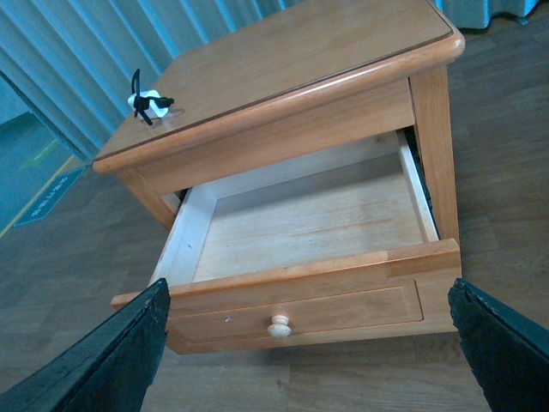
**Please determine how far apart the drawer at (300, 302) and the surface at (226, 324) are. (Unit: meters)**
My estimate is 0.106 m.

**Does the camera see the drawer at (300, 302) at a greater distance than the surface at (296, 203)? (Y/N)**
N.

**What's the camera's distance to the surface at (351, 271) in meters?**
Depth: 0.304 m.

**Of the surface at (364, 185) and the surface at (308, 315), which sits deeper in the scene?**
It's the surface at (364, 185).

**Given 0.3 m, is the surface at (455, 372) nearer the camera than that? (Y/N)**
N.

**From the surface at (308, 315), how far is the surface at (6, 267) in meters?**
Around 1.712 m, point to point.

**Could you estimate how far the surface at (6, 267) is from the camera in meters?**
Somewhere near 1.525 m.

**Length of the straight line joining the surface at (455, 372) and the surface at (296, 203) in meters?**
Straight line: 0.381 m.

